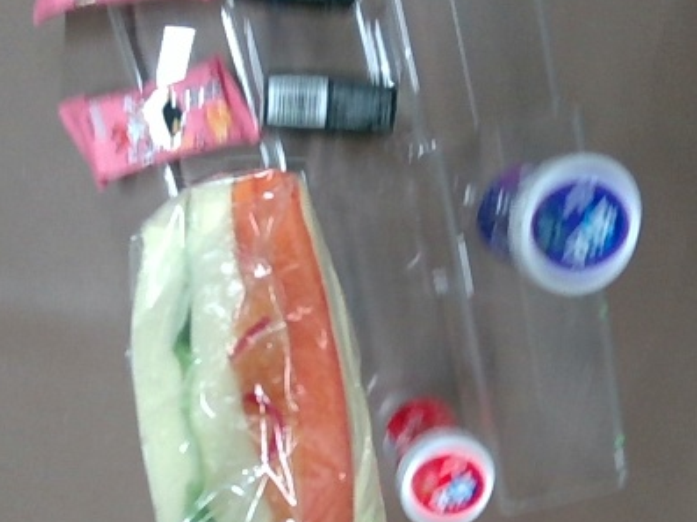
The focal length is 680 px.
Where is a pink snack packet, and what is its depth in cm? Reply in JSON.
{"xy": [130, 130], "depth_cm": 43.7}
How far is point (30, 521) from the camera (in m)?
0.584
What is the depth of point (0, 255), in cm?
52.2
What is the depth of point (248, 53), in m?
0.484
